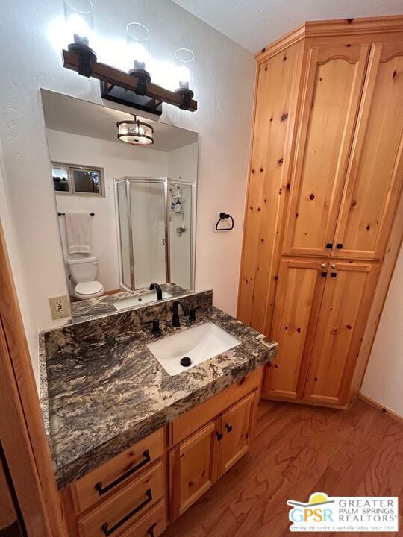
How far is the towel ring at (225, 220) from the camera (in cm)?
145.5
